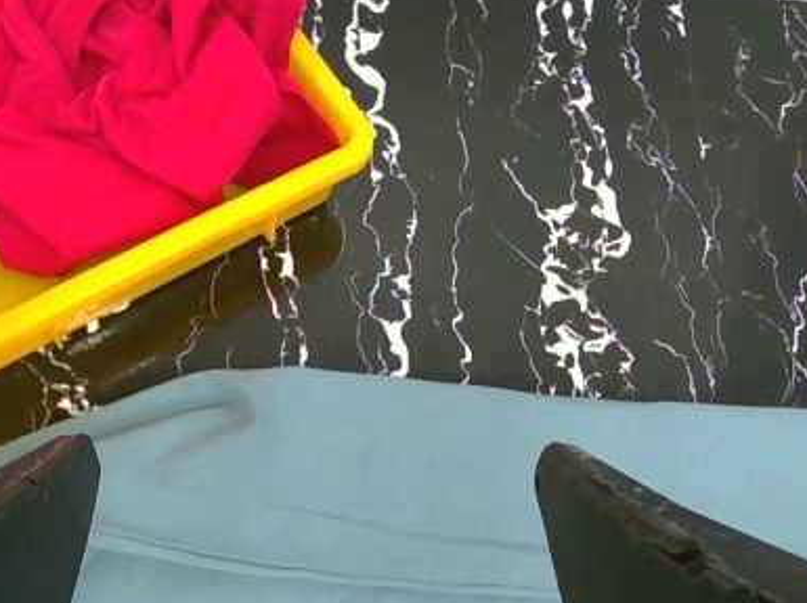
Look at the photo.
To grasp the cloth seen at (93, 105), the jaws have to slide left.
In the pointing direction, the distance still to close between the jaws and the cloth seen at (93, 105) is 10 in.
